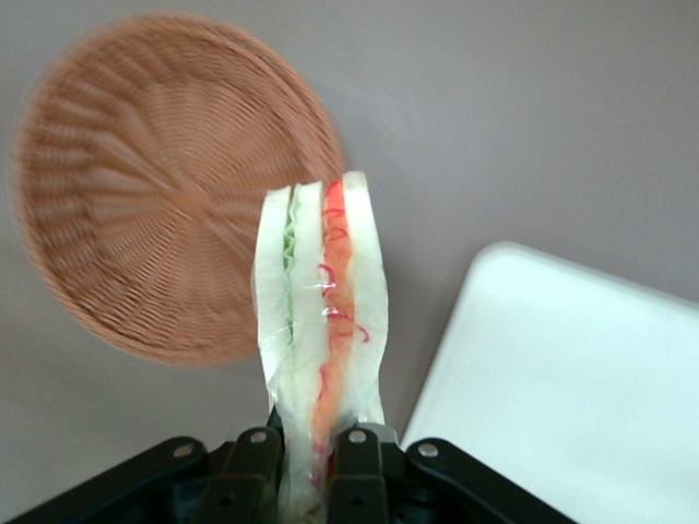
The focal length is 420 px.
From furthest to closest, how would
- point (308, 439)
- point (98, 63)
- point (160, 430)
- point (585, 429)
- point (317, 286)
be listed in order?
point (160, 430) → point (585, 429) → point (98, 63) → point (317, 286) → point (308, 439)

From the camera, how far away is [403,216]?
402mm

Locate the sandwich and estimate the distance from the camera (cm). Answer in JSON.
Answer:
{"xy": [323, 318], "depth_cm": 14.7}

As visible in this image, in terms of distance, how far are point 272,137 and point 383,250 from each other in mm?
147

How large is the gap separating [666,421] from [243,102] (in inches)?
20.05

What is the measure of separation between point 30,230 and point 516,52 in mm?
458

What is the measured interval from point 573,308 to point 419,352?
6.03 inches

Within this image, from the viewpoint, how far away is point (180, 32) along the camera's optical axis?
332 millimetres

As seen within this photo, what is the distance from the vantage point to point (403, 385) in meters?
0.431

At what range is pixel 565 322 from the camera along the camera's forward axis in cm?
40.7

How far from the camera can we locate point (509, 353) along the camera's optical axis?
0.416 meters

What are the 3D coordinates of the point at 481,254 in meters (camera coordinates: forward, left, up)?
(0.403, -0.122, 0.012)

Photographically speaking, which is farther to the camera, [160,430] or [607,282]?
[160,430]

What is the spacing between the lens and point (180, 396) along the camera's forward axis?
44.8 centimetres

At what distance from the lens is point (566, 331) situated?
1.341ft

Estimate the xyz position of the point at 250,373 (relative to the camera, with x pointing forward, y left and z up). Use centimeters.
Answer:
(43.9, 10.6, -11.0)

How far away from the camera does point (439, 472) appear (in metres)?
0.100

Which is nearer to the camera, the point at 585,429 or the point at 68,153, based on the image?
the point at 68,153
